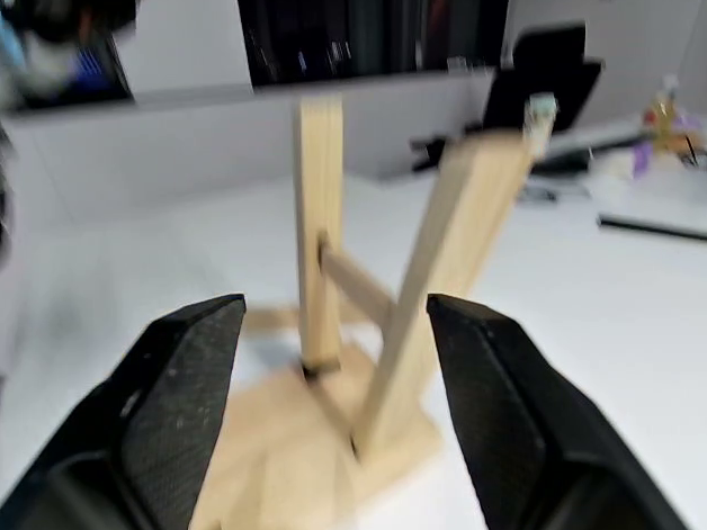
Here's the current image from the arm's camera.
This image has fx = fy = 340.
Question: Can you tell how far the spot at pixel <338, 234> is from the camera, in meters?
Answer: About 0.25 m.

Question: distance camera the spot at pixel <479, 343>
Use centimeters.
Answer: About 7 cm.

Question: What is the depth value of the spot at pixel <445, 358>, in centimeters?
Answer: About 9 cm.

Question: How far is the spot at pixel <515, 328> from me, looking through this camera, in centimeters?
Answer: About 7 cm.

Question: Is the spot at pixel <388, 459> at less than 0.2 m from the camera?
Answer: No.

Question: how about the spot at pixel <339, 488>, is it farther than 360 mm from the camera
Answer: No.

